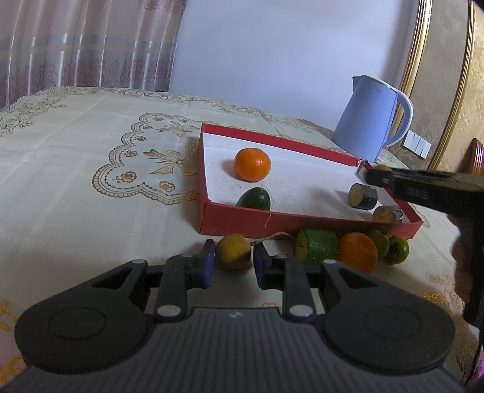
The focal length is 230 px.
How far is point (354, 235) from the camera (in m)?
0.178
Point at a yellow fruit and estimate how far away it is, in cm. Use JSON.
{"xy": [233, 251], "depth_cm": 14.0}
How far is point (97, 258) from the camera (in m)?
0.131
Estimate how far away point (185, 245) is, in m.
0.167
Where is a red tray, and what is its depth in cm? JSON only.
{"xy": [242, 220], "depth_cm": 17.3}
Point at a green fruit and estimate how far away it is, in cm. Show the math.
Location: (255, 199)
Endpoints: (241, 195), (270, 199)
Size in the image = √((270 - 241)² + (199 - 195)²) = 29 px
Actual size ≈ 2.4 cm
Depth = focal length · actual size / size in the image = 230 · 2.4 / 29 = 19.0 cm
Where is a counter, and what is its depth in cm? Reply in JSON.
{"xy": [90, 169], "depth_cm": 21.1}
